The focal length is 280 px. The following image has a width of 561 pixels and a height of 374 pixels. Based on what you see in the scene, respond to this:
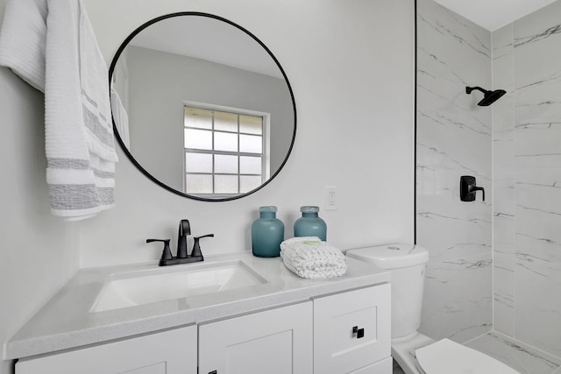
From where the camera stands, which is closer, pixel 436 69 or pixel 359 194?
pixel 359 194

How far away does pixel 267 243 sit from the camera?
1.14 meters

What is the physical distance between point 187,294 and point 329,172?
2.81 feet

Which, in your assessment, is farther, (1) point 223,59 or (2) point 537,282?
(2) point 537,282

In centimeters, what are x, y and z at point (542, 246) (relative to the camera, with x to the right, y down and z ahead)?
(175, 40, 186)

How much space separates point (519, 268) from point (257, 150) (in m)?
2.08

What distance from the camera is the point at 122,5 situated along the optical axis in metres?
1.01

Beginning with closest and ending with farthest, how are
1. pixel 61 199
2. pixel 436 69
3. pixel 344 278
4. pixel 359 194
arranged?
pixel 61 199 < pixel 344 278 < pixel 359 194 < pixel 436 69

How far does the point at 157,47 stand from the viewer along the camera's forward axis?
1061mm

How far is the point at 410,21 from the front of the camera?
1.72m

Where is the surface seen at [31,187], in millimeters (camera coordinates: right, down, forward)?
(-574, 2, 641)

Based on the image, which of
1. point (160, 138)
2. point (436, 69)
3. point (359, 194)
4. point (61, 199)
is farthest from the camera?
point (436, 69)

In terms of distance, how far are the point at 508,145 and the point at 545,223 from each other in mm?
588

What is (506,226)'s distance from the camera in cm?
204

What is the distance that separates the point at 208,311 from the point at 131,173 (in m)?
0.63

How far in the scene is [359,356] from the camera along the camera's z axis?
0.92 metres

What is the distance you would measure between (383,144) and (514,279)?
1474 mm

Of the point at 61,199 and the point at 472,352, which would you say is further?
the point at 472,352

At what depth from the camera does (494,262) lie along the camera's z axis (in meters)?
2.10

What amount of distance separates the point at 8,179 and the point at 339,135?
1269 millimetres

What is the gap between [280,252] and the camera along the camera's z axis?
1.08m

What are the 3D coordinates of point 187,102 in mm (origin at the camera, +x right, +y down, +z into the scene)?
(-371, -338, 1104)

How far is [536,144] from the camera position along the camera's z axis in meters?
1.90
